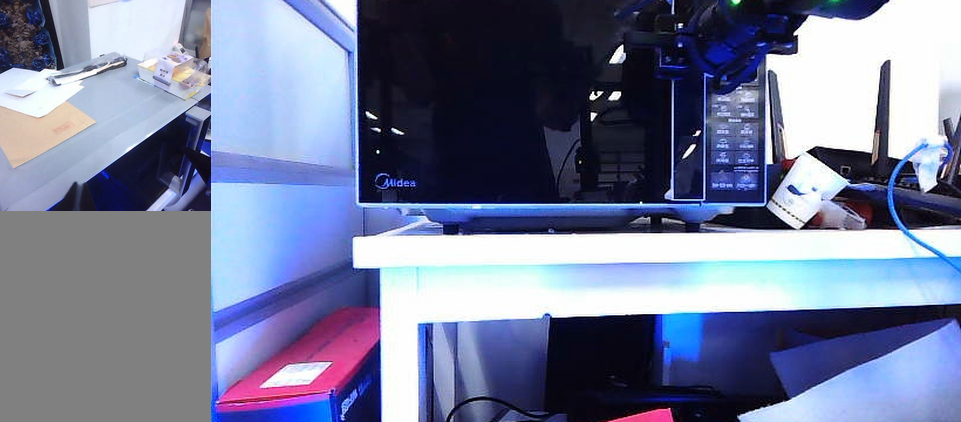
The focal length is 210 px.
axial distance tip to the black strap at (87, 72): 16.1 in
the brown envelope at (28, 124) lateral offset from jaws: left 4.5 in
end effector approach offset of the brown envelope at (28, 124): 8.8 in
